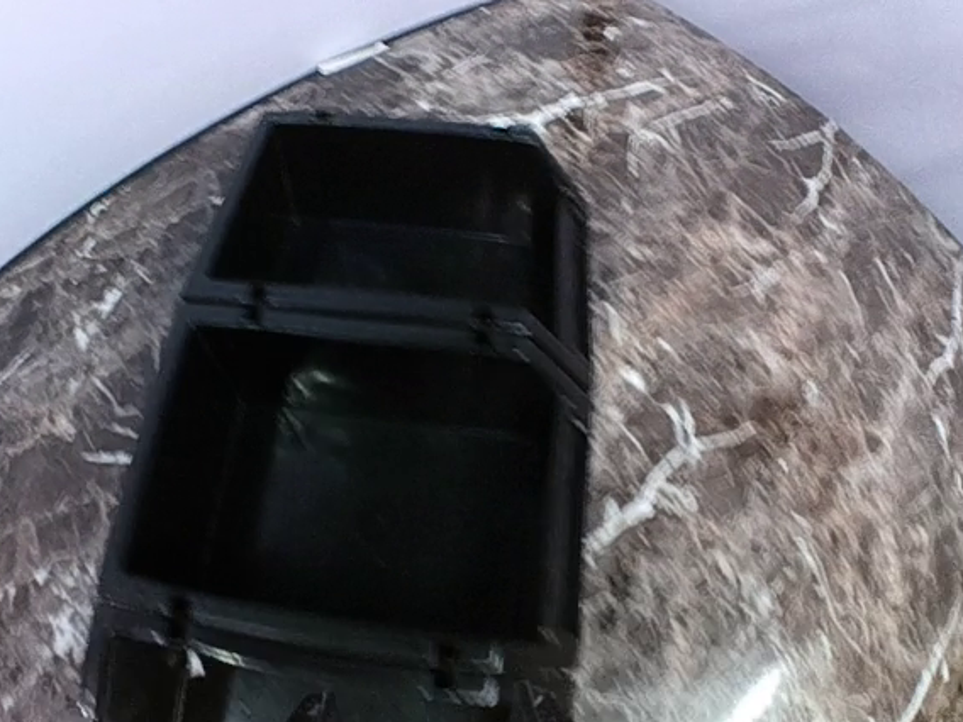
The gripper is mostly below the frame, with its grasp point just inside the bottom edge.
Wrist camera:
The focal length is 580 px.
| tool tip to the marble @ column 777, row 656 (centimetres) | 24 |
| end effector to the black three-compartment tray @ column 355, row 483 axial (centimetres) | 17 |
| the black three-compartment tray @ column 355, row 483 sideways distance from gripper (centimetres; count right as positive) | -3 |
